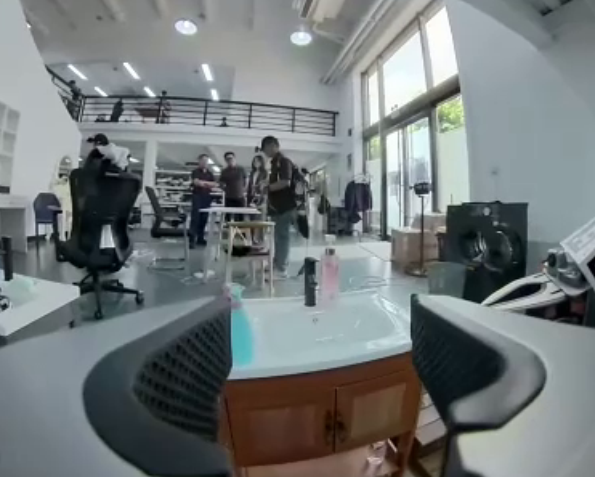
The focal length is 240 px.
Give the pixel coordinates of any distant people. (236,177)
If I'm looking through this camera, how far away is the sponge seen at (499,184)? I can't tell, because I don't see any sponge.
